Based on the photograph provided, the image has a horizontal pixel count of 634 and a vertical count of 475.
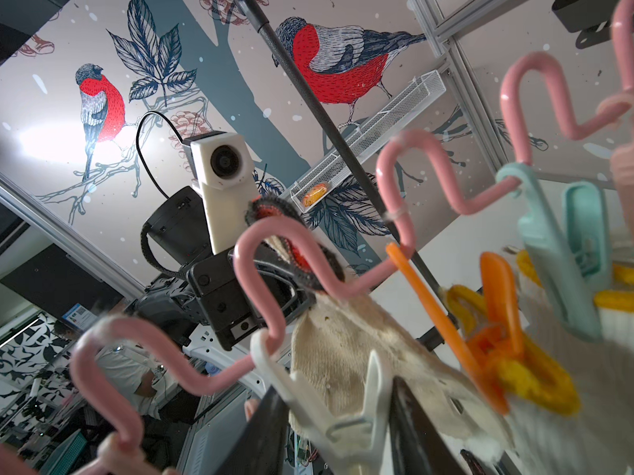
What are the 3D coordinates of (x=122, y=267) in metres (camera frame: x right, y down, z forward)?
(-0.522, 0.075, 0.762)

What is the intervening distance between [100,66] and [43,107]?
0.153 metres

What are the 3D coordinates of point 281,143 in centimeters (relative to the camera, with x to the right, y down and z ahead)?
(-9.1, -23.6, 72.4)

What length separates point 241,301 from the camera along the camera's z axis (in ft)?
0.666

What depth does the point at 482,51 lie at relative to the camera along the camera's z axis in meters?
0.617

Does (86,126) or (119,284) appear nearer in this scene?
(86,126)

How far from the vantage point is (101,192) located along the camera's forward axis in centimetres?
70.5

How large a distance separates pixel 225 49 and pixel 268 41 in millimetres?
407

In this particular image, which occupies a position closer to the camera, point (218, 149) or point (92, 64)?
point (218, 149)

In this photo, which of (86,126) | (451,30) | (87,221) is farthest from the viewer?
(87,221)

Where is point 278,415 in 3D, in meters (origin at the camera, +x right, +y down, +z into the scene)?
(-0.011, 0.049, 0.080)

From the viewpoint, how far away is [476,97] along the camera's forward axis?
0.708 m

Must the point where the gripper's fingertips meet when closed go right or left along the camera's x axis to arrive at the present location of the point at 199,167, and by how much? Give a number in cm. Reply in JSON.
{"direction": "left", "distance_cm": 8.7}

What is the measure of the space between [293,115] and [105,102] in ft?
1.413

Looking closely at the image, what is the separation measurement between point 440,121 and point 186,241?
29.72 inches

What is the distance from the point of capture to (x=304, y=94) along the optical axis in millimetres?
355

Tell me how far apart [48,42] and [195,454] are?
40.94 inches

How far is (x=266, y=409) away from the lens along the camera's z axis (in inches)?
3.09

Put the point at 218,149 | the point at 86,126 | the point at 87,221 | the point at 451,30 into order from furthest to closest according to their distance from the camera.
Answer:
the point at 87,221
the point at 86,126
the point at 451,30
the point at 218,149

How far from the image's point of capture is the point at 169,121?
67.1cm

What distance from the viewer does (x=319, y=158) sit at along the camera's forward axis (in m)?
0.745

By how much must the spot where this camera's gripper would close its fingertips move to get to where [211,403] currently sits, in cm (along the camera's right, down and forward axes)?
(-37.8, 50.0, 88.3)

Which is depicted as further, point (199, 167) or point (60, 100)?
point (60, 100)

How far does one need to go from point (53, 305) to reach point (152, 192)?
0.423 metres

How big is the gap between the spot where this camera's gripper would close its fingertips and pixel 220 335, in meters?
0.132

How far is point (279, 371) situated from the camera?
0.082 m

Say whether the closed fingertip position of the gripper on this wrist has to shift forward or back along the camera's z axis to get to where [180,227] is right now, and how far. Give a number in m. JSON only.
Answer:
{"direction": "forward", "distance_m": 0.165}
